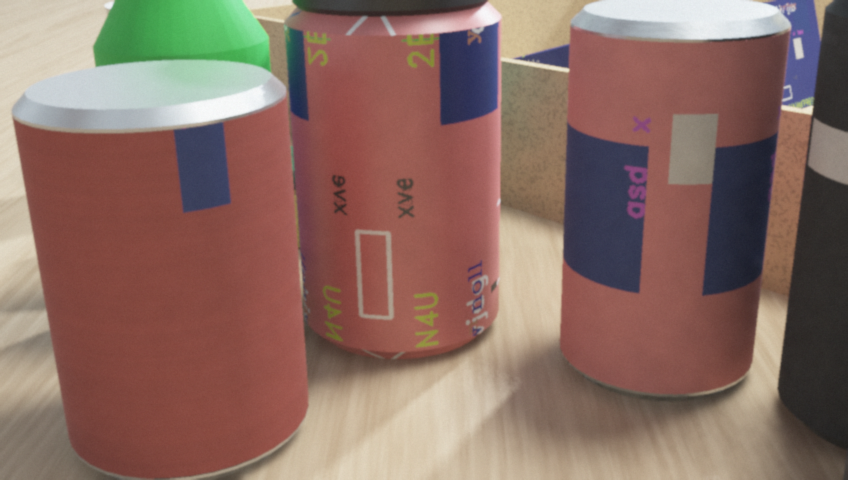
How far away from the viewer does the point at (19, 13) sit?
Depth: 125.7 cm.
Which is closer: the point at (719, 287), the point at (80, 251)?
The point at (80, 251) sits closer.
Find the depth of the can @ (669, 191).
Approximately 28.6 cm.
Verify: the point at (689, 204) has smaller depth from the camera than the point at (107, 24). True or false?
true
